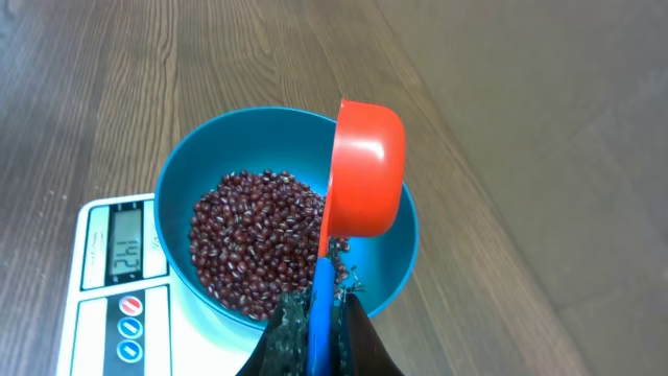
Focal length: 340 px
> At a constant speed, which of the display @ (126,240) or the scoop @ (377,162) would the camera reach later if heading straight for it?
the display
> If an object at the centre and the scale @ (142,329) were listed from left to right, would the scale @ (142,329) be listed after or before the centre object?
before
> Which side of the photo is the display @ (126,240) not on, right or left?
right
> To make the scoop @ (377,162) as far from the camera as the display @ (126,240), which way would the scoop @ (377,162) need to move, away from the camera or toward the camera?
away from the camera
